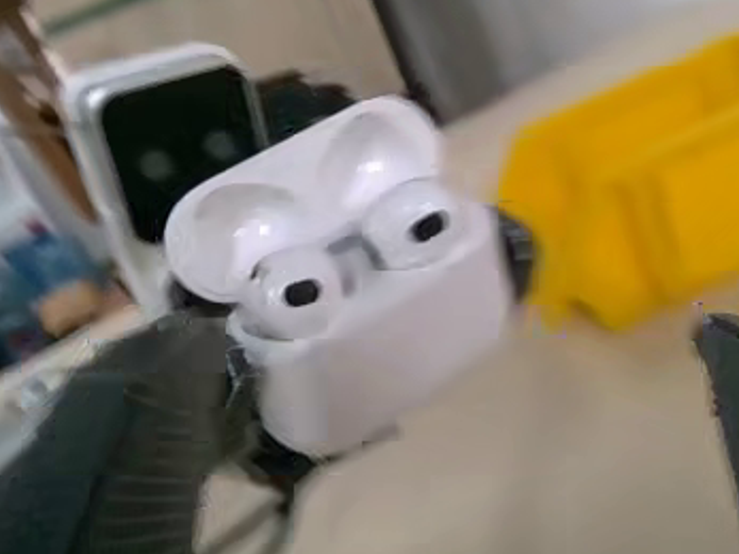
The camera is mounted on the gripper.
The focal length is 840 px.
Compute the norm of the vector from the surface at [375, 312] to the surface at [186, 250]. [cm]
3.5

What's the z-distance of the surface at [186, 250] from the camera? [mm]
149

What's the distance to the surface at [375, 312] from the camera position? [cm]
14.2

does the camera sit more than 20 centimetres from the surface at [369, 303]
no

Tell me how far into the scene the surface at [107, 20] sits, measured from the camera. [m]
0.987

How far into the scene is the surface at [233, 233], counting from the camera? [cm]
15.1

